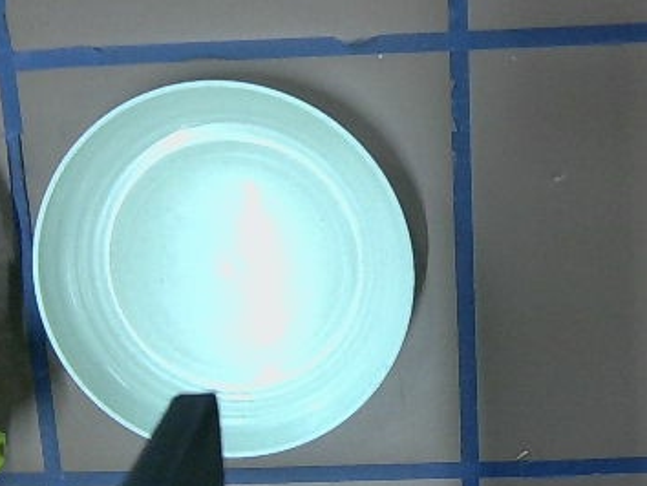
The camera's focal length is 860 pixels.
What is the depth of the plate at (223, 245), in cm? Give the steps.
Physical size ≈ 19.7 cm
Edges: (37, 221), (410, 310)
Apparent size = √((410 − 37)² + (310 − 221)²) = 383 px
Depth = focal length × physical size ÷ apparent size = 860 × 19.7 ÷ 383 = 44.2 cm
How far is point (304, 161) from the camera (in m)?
0.442
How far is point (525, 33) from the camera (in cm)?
43.9
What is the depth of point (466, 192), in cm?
45.4
